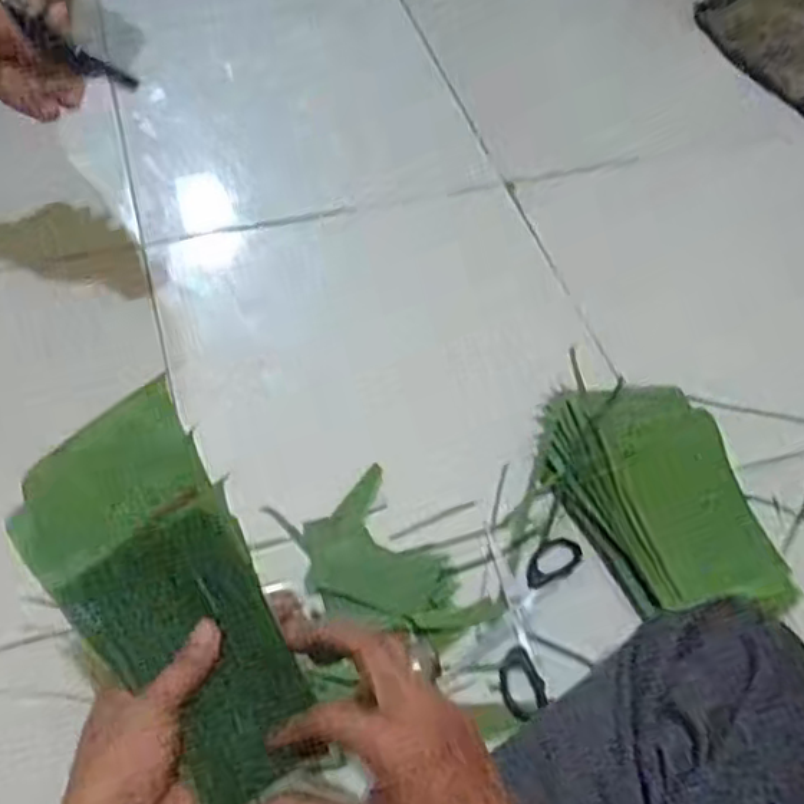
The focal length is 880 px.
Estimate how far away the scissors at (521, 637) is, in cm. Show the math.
Edge pixels: (560, 536), (518, 721)
True span parallel to the image plane ≈ 14.2 cm
Span in the image = √((560 - 518)² + (721 - 536)²) = 190 px
Distance from the camera = focal length · true span / span in the image = 880 · 14.2 / 190 = 65.8 cm
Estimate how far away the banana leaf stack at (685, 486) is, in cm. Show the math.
Edge pixels: (549, 396), (796, 602)
True span parallel to the image plane ≈ 25.8 cm
Span in the image = √((796 - 549)² + (602 - 396)²) = 322 px
Distance from the camera = focal length · true span / span in the image = 880 · 25.8 / 322 = 70.5 cm
